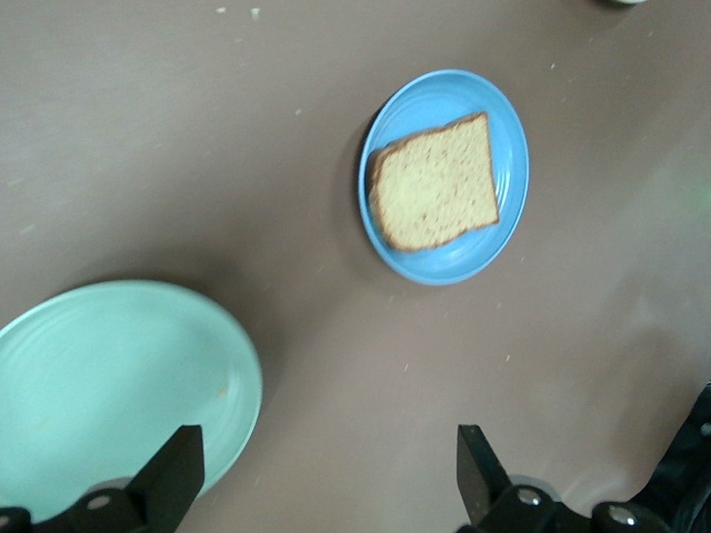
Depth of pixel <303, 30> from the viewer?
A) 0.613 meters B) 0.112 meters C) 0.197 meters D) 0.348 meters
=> D
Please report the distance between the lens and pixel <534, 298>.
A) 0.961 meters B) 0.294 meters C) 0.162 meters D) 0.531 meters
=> D
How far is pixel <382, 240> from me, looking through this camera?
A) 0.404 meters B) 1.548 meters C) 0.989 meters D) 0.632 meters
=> A
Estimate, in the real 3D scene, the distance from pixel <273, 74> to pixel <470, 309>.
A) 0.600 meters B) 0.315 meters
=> B
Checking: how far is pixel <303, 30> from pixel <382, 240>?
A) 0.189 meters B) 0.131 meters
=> A
